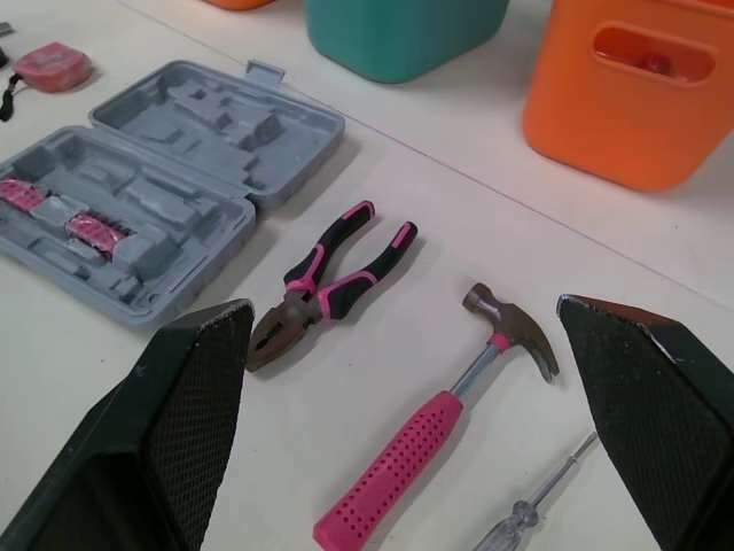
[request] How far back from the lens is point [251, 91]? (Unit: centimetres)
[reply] 43 centimetres from the camera.
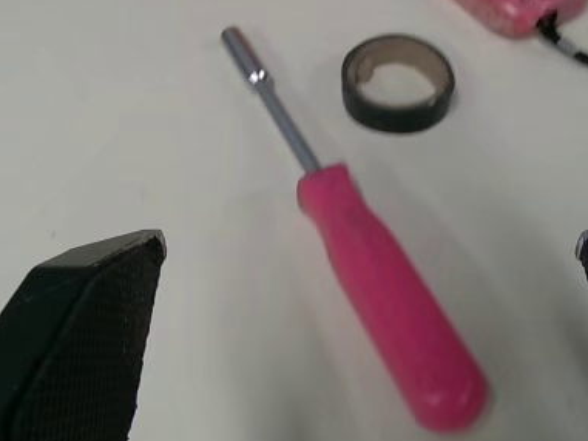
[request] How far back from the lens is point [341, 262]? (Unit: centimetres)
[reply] 18 centimetres from the camera.
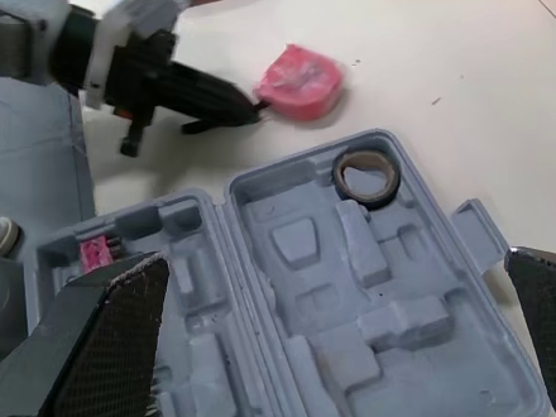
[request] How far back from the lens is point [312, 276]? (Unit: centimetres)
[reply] 30 centimetres from the camera.
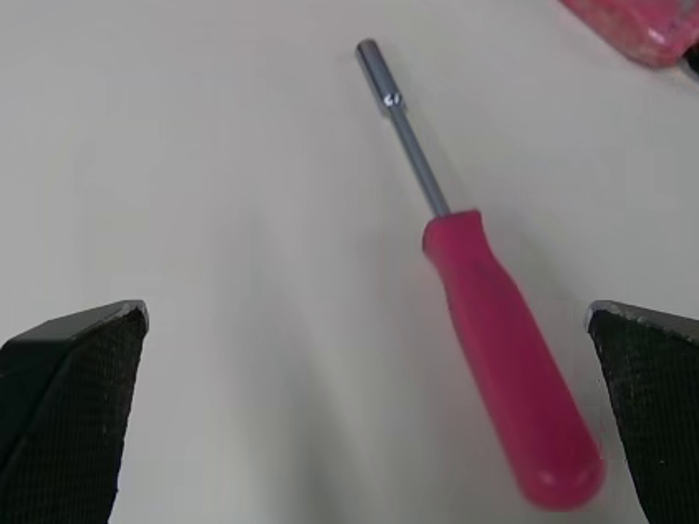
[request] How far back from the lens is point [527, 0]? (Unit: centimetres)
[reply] 28 centimetres from the camera.
